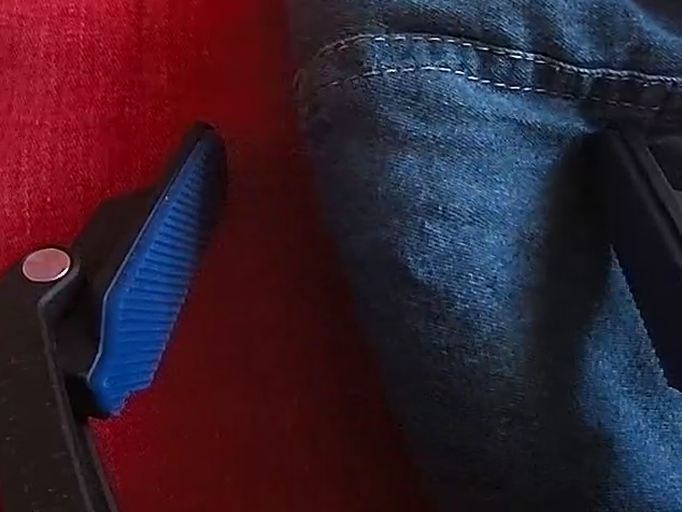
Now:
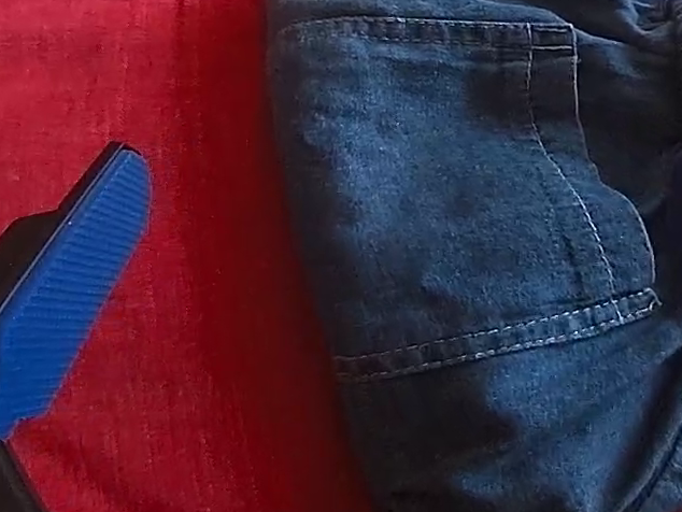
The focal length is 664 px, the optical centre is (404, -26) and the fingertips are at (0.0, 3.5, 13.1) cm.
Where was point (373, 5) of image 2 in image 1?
[490, 22]
